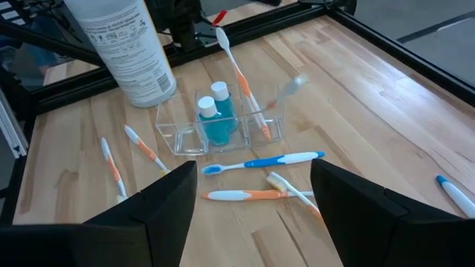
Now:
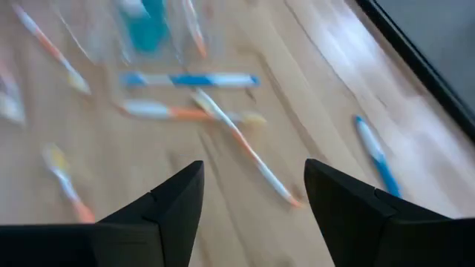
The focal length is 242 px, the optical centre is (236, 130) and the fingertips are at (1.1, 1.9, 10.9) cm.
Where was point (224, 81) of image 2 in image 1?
[291, 159]
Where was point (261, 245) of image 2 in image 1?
out of view
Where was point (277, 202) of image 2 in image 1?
out of view
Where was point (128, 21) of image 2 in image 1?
[203, 122]
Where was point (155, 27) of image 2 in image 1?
[226, 123]
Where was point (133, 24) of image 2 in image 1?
[208, 123]
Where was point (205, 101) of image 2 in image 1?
[278, 180]
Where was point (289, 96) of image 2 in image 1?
[358, 164]
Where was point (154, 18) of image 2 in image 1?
[224, 115]
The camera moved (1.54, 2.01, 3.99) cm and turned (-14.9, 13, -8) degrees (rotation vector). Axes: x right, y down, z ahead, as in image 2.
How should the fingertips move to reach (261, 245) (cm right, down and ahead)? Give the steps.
In image 1: out of view, so can't triangulate
Depth ≈ 25.4 cm
Right of the camera = (x - centre x) · depth / focal length = (261 - 236) · 25.4 / 242 = 2.6 cm
Down from the camera = (y - centre y) · depth / focal length = (245 - 130) · 25.4 / 242 = 12.1 cm
From the fingertips = (right, down, depth) - fingertips = (2.6, 12.1, 25.4) - (1.1, 1.9, 10.9) = (1.5, 10.2, 14.5) cm
Would closing now pinch that exact spot? no
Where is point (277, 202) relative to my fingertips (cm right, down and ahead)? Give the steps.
In image 1: out of view, so can't triangulate
Depth ≈ 27.5 cm
Right of the camera = (x - centre x) · depth / focal length = (277 - 236) · 27.5 / 242 = 4.7 cm
Down from the camera = (y - centre y) · depth / focal length = (202 - 130) · 27.5 / 242 = 8.2 cm
From the fingertips = (right, down, depth) - fingertips = (4.7, 8.2, 27.5) - (1.1, 1.9, 10.9) = (3.6, 6.3, 16.6) cm
Would closing now pinch that exact spot? no
